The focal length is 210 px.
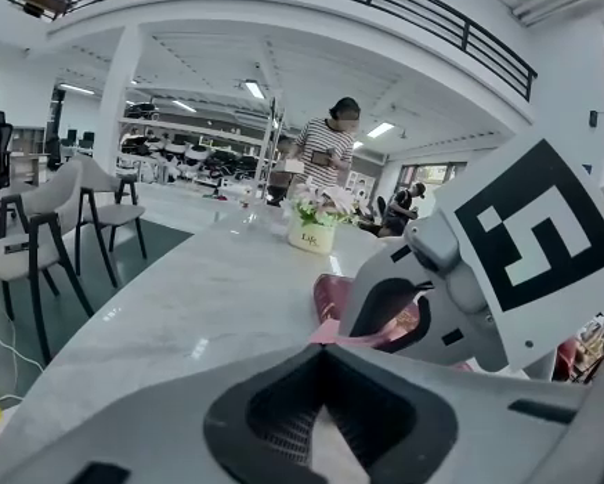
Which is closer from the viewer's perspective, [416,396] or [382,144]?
[416,396]

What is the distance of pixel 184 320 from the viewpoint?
0.227 meters

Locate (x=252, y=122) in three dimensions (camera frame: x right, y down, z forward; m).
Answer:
(-1.266, -2.964, 4.735)

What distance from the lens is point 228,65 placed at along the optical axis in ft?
9.771

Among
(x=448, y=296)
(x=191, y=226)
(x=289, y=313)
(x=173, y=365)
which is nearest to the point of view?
(x=448, y=296)

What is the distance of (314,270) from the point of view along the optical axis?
459 millimetres

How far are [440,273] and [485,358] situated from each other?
0.191 ft

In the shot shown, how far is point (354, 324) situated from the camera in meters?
0.157

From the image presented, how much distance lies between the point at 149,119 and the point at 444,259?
3.219m

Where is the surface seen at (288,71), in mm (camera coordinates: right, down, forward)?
(-276, -2886, 2954)

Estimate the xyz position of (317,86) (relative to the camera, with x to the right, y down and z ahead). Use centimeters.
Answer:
(23.7, -282.4, 326.1)

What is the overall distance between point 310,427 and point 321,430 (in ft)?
0.293

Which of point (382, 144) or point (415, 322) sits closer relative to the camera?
point (415, 322)

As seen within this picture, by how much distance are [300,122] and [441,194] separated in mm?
5413

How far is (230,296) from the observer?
297 mm

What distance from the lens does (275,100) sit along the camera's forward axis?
6.184ft

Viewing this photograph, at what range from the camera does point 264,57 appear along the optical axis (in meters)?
2.452

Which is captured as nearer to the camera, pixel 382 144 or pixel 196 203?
pixel 196 203

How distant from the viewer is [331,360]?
0.097 m

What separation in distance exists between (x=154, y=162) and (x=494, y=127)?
13.954ft

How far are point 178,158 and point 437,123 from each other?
4118 millimetres

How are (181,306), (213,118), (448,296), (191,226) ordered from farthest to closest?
(213,118), (191,226), (181,306), (448,296)

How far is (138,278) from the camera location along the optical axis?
26.6 cm
